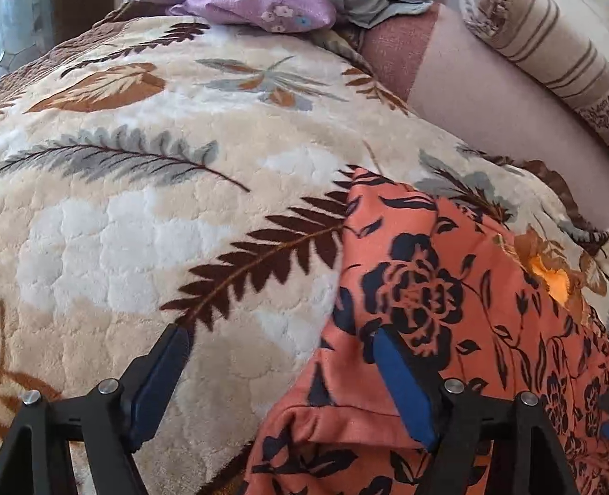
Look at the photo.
camera distance the point at <420, 252> minus the point at <432, 407>: 9.2 centimeters
